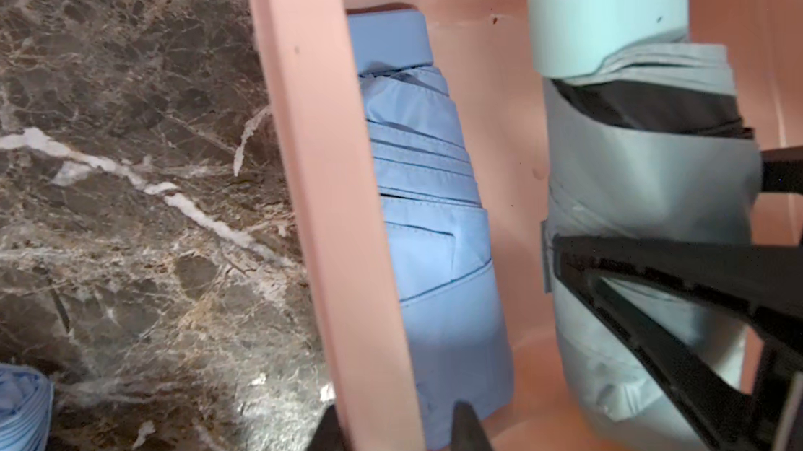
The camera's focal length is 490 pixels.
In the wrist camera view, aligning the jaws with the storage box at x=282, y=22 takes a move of 18mm left and 71mm up.
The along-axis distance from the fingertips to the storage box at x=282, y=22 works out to 14mm.
